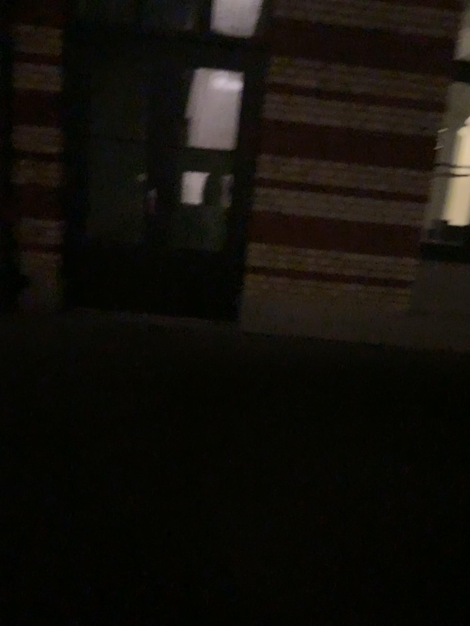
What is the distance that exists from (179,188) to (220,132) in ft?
2.05

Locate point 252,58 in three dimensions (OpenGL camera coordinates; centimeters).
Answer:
(15, 212, -448)

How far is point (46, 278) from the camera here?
4742 mm

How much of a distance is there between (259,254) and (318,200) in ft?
2.30

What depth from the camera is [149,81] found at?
4.56 metres

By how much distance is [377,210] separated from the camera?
4.66 metres

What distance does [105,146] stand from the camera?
468 cm

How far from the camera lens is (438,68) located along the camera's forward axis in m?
4.38

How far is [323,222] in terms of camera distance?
4.68 metres

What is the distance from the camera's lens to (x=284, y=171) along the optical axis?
4.57m

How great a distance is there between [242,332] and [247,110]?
198 centimetres

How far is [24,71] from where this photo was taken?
14.0 ft

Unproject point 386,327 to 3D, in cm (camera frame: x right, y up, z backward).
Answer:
(143, -20, -492)

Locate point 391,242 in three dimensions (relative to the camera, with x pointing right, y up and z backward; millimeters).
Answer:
(1422, 578, -4734)

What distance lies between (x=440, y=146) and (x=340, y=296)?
1552mm

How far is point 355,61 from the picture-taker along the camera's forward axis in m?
4.35
